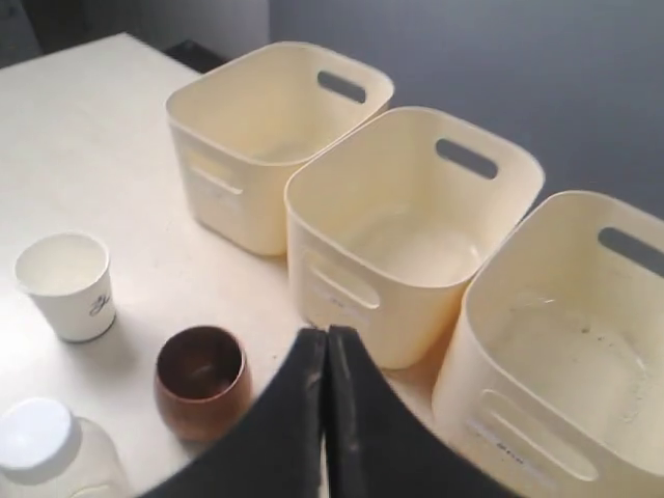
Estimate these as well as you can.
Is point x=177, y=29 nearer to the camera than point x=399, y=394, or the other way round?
Should be point x=399, y=394.
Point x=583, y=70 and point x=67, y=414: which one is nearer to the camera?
point x=67, y=414
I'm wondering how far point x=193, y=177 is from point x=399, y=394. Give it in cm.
Close to 29.9 cm.
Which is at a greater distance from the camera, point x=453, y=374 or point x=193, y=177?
Point x=193, y=177, it's more distant.
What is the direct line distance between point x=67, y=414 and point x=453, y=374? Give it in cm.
approx 25.5 cm
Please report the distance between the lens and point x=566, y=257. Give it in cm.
Its depth is about 52.0 cm.
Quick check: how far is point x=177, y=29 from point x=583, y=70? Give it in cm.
Around 103.2 cm.
